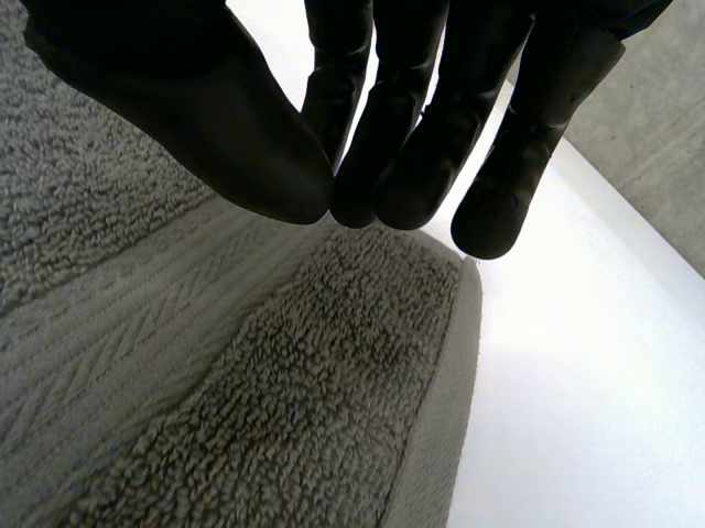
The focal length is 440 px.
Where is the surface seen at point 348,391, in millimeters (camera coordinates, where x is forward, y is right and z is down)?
(112, 0, 34)

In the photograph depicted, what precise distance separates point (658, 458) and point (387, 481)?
142 mm

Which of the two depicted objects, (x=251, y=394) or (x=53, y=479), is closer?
(x=53, y=479)

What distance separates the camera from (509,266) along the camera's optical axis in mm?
216

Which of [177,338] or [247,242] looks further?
[247,242]

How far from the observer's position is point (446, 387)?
0.13 metres

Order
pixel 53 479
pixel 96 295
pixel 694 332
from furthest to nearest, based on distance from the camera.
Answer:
pixel 694 332, pixel 96 295, pixel 53 479

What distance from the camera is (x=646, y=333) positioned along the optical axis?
25.8cm

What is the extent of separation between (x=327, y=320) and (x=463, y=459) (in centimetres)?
5.4

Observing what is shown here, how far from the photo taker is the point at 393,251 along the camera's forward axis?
0.16 metres

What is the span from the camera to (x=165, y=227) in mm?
115

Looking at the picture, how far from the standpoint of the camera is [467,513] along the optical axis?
11.1 cm

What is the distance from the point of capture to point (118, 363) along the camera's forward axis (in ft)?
0.29

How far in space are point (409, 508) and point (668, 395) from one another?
19.1 centimetres

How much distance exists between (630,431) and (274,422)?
0.16m

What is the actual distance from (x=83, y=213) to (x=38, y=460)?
5.7cm

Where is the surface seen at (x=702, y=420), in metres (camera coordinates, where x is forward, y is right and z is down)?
(0.219, 0.180, 0.082)

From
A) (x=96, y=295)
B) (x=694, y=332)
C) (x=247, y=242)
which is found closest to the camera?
(x=96, y=295)

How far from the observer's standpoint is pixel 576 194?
394mm

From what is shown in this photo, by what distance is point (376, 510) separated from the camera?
0.10m

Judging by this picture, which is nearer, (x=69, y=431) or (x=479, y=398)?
(x=69, y=431)

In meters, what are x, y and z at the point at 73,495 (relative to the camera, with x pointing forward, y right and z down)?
(0.071, -0.046, 0.039)

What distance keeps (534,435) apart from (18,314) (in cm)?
14.9
